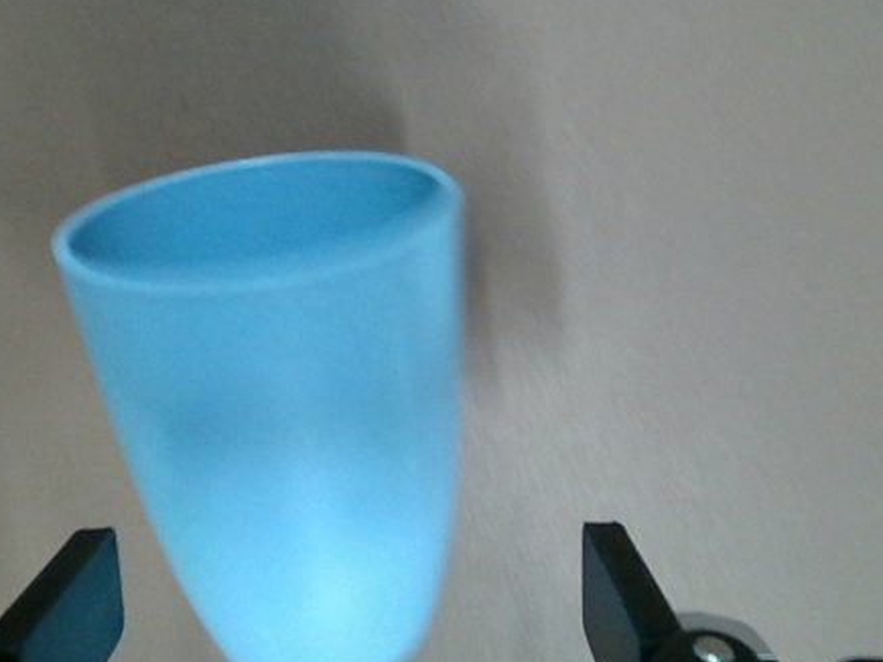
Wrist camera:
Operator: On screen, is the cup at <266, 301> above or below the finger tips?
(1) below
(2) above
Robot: 2
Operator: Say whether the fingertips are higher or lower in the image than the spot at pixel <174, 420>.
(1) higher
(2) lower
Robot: 2
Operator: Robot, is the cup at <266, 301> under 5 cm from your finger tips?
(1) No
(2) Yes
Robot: 1
